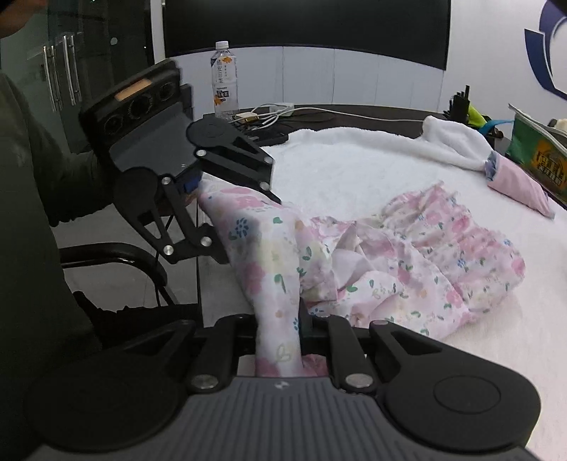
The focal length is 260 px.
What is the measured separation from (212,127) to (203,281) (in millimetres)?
138

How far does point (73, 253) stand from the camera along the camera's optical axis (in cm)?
36.3

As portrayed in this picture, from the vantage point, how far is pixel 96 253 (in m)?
0.379

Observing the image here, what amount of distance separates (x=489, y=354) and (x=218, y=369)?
21.0 cm

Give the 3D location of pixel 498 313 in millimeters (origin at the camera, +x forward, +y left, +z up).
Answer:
(177, -198, -66)

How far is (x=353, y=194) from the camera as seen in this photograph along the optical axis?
31.7cm

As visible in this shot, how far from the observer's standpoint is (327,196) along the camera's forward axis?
31.4cm

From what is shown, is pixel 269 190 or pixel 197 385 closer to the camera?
pixel 197 385

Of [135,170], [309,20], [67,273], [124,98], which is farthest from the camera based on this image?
[309,20]

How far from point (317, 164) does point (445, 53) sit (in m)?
2.571

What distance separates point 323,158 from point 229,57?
373 mm

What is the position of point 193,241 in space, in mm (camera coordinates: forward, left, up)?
(177, 63, 0)

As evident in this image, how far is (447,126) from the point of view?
443mm

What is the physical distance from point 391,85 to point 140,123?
91.43 inches

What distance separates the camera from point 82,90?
66.42 inches

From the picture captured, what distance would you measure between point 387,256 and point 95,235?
1.704 metres

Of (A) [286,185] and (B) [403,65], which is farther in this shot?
(B) [403,65]

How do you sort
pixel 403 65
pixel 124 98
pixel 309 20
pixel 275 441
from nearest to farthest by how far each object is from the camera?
pixel 275 441 < pixel 124 98 < pixel 309 20 < pixel 403 65

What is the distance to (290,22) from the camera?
1.377 metres

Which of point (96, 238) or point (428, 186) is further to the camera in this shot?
point (96, 238)

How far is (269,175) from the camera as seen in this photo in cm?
21.5

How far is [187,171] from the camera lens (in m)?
0.198

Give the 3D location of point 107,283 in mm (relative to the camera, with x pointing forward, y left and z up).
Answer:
(1110, 892, -213)
